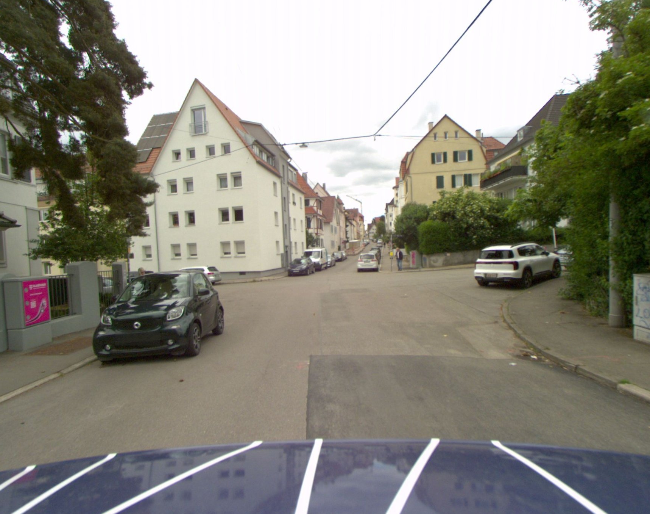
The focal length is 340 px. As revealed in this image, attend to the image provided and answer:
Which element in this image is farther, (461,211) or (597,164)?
(461,211)

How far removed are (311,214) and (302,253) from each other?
11393 millimetres

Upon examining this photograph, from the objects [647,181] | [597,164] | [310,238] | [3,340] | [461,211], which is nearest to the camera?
[647,181]

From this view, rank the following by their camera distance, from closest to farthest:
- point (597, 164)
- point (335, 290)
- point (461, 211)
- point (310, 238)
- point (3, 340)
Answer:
point (597, 164)
point (3, 340)
point (335, 290)
point (461, 211)
point (310, 238)

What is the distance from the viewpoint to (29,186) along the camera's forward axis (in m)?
14.4

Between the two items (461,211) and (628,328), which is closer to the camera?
(628,328)

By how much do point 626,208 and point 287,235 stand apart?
31.4 metres

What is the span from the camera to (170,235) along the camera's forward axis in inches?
1188

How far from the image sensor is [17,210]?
13.8 meters

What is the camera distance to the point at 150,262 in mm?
30755

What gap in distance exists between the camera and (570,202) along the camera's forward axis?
8942 millimetres

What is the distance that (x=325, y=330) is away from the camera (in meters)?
8.05

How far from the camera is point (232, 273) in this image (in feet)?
94.8

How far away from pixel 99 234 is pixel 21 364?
826 centimetres

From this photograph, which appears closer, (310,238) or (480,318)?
(480,318)

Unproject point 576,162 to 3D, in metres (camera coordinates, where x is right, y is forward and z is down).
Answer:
(4.45, 6.24, -1.67)

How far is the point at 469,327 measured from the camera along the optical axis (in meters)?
8.19

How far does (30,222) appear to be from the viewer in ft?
47.2

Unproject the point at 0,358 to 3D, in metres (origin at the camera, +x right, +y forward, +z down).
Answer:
(-6.15, 6.35, 1.92)

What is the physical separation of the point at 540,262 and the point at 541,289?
1480 mm

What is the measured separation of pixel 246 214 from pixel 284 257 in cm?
732

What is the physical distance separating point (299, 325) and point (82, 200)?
1003 cm

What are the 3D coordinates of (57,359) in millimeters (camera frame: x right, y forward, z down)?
(-5166, 6494, 1978)
